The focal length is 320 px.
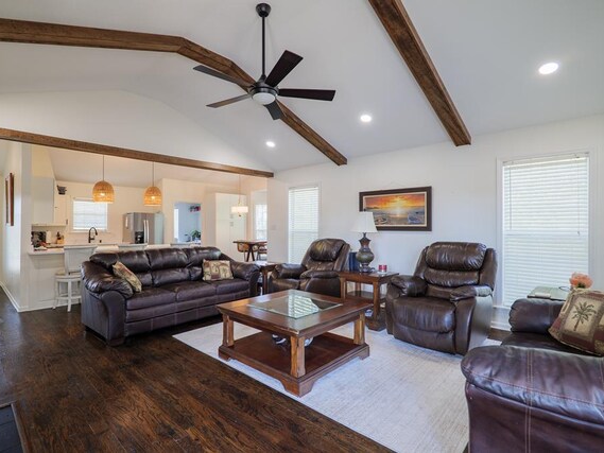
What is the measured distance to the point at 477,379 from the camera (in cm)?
124

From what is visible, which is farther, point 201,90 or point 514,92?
point 201,90

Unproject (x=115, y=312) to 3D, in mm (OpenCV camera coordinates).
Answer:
(-2036, 935, 3382)

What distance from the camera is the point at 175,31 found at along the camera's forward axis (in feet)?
11.1

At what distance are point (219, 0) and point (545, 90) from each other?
3455 mm

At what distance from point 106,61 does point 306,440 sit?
4.42 meters

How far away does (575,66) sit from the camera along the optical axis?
3147 millimetres

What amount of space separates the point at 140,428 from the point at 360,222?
3.46 m

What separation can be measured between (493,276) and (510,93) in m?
2.03

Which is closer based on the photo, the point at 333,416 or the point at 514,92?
the point at 333,416

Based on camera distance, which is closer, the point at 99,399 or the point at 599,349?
the point at 599,349

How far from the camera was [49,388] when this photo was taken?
2.48 m

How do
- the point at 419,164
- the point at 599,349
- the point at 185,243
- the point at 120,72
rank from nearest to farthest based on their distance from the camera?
the point at 599,349 → the point at 120,72 → the point at 419,164 → the point at 185,243

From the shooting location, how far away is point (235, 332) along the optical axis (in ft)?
12.4

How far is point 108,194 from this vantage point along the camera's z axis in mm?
5992

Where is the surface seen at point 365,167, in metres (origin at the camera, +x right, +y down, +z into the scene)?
(1.10, -1.04, 5.62)

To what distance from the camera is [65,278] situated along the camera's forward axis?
4.85 meters

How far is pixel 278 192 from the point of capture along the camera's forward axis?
23.3ft

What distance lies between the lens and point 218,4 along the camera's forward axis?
3.04 m

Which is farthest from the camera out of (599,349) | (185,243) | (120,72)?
(185,243)

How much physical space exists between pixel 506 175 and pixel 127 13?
465 centimetres

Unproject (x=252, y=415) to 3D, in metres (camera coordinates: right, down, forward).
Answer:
(-0.35, 1.31, 2.19)

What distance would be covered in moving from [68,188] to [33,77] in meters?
4.77
